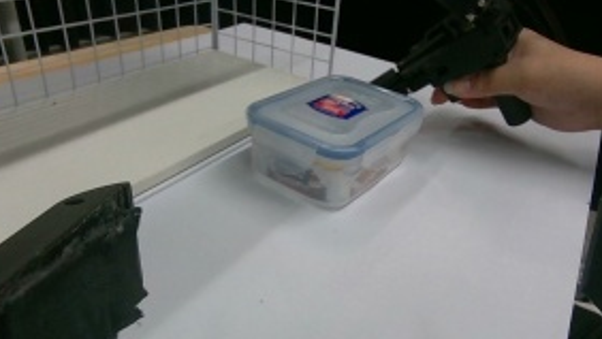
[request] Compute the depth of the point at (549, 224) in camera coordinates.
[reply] 12.7 in.
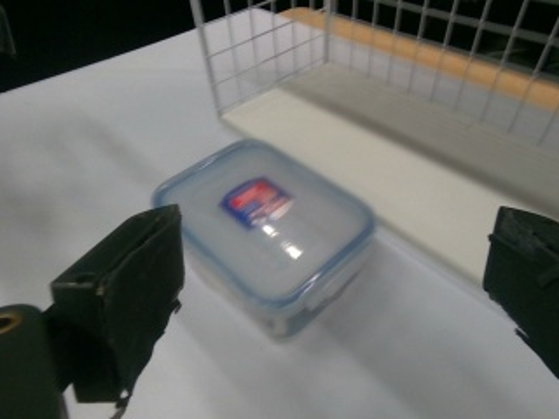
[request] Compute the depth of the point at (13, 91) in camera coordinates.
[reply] 18.0 in.
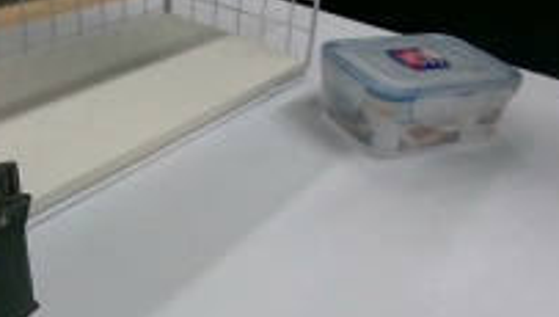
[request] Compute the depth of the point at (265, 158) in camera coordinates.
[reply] 14.8 in.
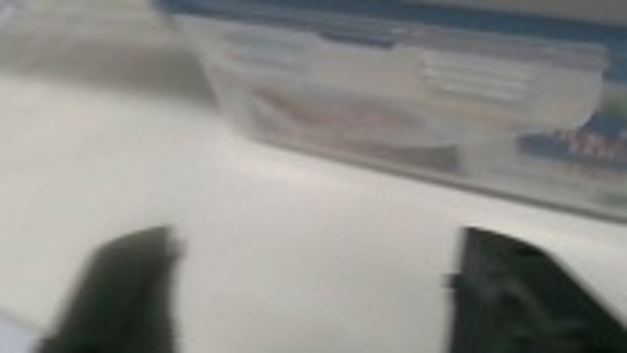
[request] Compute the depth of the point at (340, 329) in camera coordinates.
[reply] 6.2 in.
